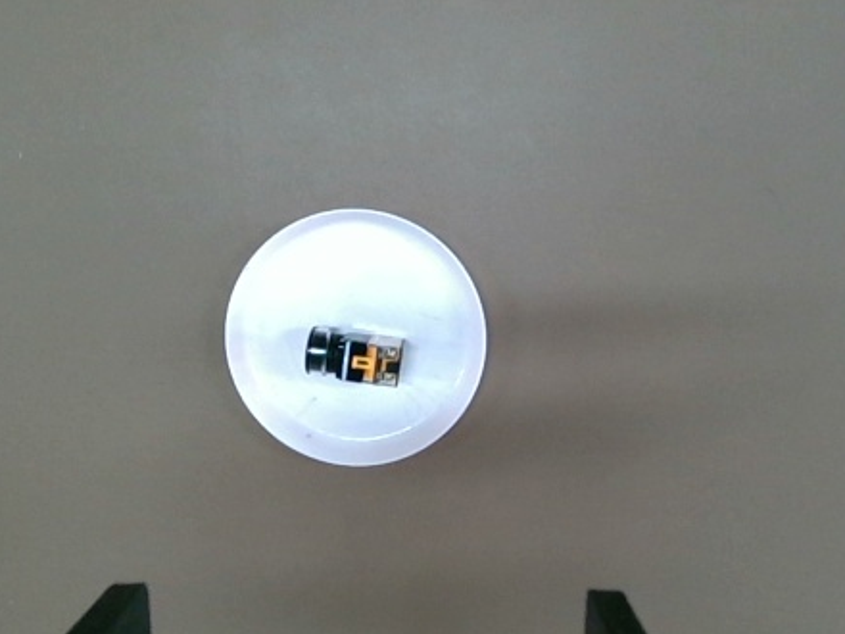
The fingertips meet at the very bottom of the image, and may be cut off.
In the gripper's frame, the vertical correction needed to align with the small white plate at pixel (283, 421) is 2 inches down.
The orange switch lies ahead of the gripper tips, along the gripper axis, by 14 inches.
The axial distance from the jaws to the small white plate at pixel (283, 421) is 15 inches.
